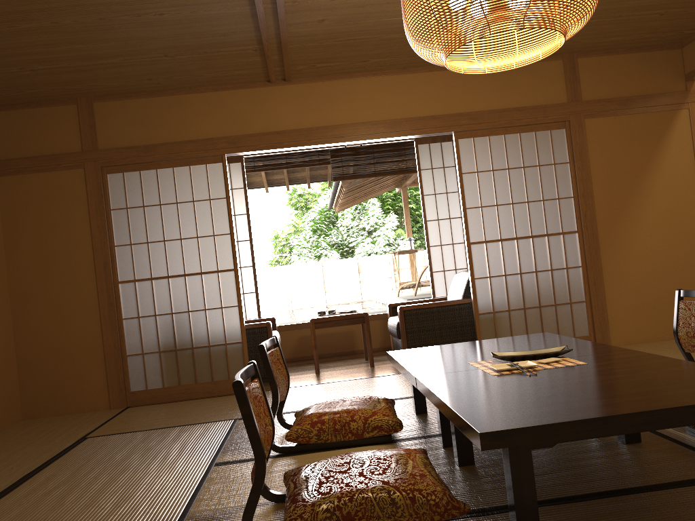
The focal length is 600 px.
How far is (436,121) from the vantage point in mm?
4978

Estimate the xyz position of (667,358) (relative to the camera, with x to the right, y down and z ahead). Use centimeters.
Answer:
(128, 34, 241)

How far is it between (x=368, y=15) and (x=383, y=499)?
10.3 ft

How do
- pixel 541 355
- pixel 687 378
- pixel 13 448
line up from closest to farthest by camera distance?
pixel 687 378
pixel 541 355
pixel 13 448

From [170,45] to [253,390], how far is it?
2.80 metres

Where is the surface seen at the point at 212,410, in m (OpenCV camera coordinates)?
(-0.96, 0.98, 4.28)

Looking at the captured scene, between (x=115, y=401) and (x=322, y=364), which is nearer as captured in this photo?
(x=115, y=401)

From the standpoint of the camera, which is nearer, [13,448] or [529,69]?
[13,448]

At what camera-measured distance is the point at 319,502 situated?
185 centimetres

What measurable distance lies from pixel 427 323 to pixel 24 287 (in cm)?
332

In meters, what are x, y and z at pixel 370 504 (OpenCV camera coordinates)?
(0.07, 0.71, 1.83)

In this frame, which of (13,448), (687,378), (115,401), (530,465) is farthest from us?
(115,401)

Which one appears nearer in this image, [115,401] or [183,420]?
[183,420]

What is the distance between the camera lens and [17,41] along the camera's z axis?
371 cm

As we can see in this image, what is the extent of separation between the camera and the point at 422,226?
783 inches

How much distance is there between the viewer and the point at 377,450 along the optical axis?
2257 mm

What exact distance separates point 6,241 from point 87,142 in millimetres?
1007

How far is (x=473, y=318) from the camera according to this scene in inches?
210

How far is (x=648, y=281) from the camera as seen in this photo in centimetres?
508

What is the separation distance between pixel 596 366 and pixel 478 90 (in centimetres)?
323

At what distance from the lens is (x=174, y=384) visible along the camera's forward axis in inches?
304

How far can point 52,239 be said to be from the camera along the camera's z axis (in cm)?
479

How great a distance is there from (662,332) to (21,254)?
530 cm
